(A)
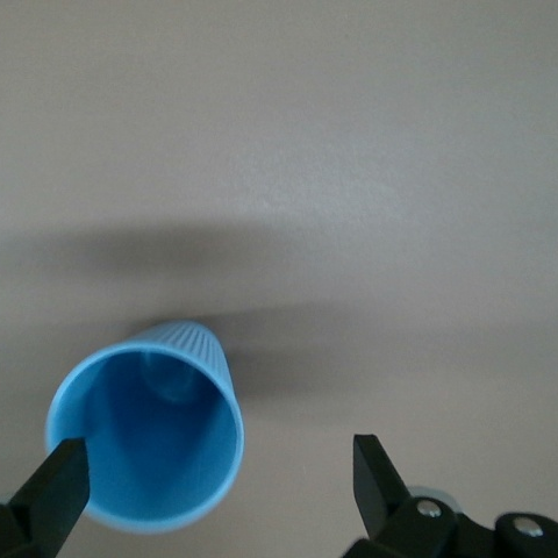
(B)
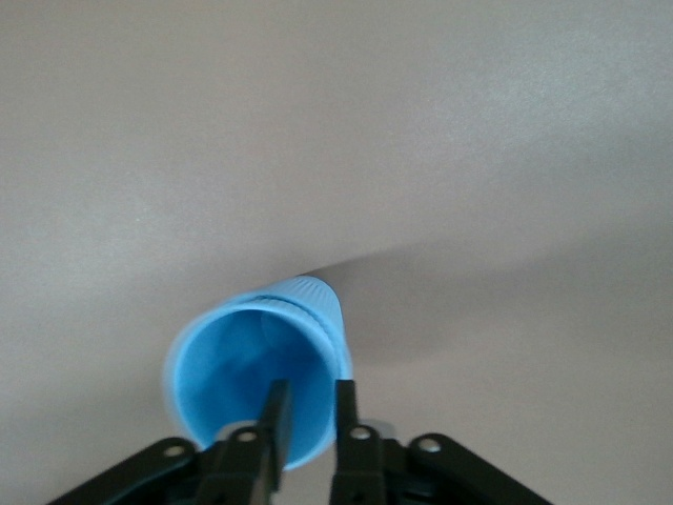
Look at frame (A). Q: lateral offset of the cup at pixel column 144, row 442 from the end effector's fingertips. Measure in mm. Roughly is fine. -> Left 45 millimeters
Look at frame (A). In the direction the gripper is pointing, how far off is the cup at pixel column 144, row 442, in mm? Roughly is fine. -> 72 millimeters
